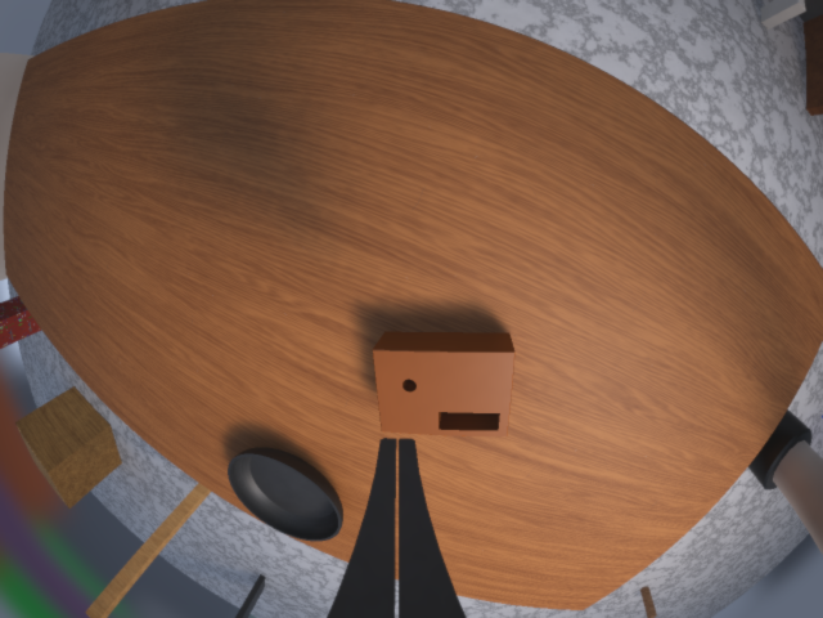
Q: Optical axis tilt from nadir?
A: 20°.
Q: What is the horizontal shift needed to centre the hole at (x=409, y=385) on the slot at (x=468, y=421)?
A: 0.044 m.
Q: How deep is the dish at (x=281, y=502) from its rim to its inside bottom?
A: 0.023 m.
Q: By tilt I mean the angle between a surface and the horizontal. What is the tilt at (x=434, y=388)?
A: 0°.
